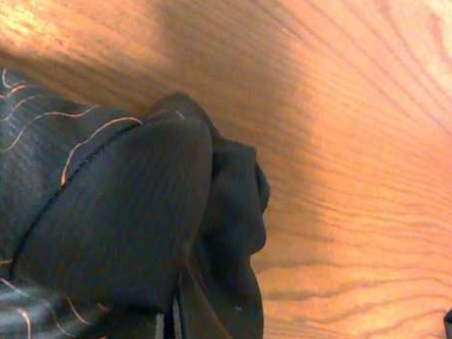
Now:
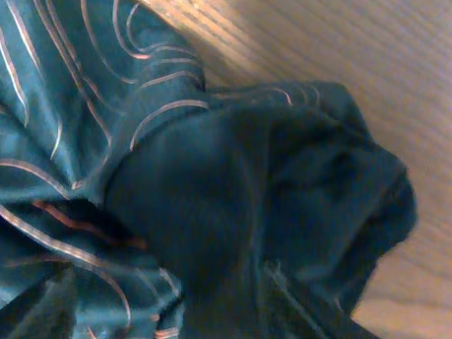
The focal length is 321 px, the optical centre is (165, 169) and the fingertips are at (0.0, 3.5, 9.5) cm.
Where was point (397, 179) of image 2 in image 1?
[255, 172]
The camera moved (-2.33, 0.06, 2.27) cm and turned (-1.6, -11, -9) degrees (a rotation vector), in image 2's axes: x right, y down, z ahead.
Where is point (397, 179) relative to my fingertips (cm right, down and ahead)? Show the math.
In image 1: (255, 172)
Lens distortion: small
With the camera's turn undone = (255, 172) rotated by (1.6, 11, 9) degrees = (325, 183)
Shift in x = 325 − 397 = -72 px
Pixels from centre = 325 − 165 = 160 px
Depth = (focal length × move right − pixels from centre × move ahead) ÷ shift = (321 × (-2.33) − 160 × 2.27) ÷ (-72) = (-747.93 − 363.2) ÷ (-72) = -1111.13 ÷ (-72) = 15.4 cm
Right of the camera ≈ 11.3 cm
Down from the camera ≈ 0.5 cm
From the fingertips = (right, down, depth) − fingertips = (11.3, 0.5, 15.4) − (0.0, 3.5, 9.5) = (11.3, -3.0, 5.9) cm
Would closing now pinch that exact spot? no
